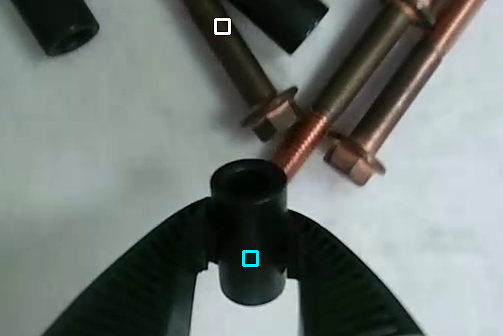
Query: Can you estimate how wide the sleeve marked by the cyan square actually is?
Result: around 18 mm
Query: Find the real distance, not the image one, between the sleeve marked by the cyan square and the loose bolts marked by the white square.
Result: around 68 mm
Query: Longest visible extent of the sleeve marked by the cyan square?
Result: around 42 mm
